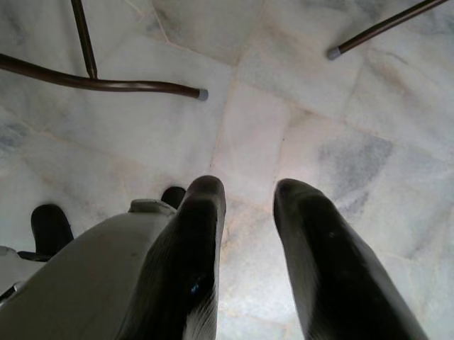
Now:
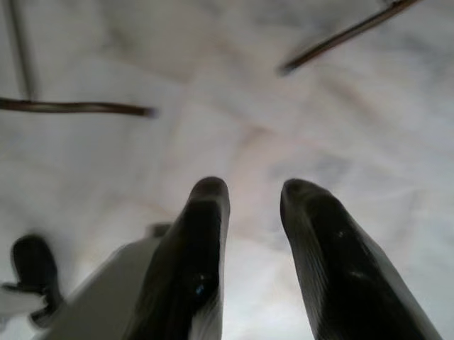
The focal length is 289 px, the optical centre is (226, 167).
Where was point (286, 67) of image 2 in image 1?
[334, 51]
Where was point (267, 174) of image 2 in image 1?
[317, 155]
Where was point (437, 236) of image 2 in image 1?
out of view
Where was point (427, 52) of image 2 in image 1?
out of view
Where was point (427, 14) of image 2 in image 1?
out of view
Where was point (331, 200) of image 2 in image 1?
on the gripper
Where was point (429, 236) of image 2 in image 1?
out of view
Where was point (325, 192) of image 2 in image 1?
on the gripper
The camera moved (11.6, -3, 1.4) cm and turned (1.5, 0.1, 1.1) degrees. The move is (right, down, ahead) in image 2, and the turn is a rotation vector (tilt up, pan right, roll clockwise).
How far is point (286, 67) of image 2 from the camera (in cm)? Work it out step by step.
Match in image 1: (334, 51)
Lens distortion: small
Corrected for the turn = (334, 51) rotated by (-1.5, -0.1, -1.1) degrees = (330, 58)
Shift in x = 330 - 286 = 44 px
Pixels from centre = 330 - 226 = 104 px
Depth = (focal length × move right - pixels from centre × move ahead) / shift = (289 × 11.6 - 104 × 1.4) / 44 = (3352.4 - 145.6) / 44 = 3206.8 / 44 = 72.9 cm
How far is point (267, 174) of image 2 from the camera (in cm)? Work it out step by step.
Match in image 1: (317, 155)
Lens distortion: small
Corrected for the turn = (317, 155) rotated by (-1.5, -0.1, -1.1) degrees = (316, 161)
Shift in x = 316 - 267 = 49 px
Pixels from centre = 316 - 226 = 90 px
Depth = (focal length × move right - pixels from centre × move ahead) / shift = (289 × 11.6 - 90 × 1.4) / 49 = (3352.4 - 126) / 49 = 3226.4 / 49 = 65.8 cm
